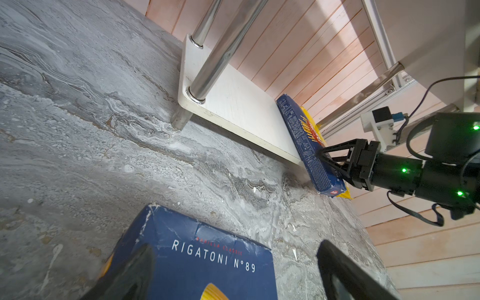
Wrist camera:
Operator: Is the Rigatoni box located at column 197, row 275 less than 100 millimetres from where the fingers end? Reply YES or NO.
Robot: YES
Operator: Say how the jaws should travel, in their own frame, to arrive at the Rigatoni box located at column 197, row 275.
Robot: left: 27 millimetres, down: 44 millimetres, forward: 14 millimetres
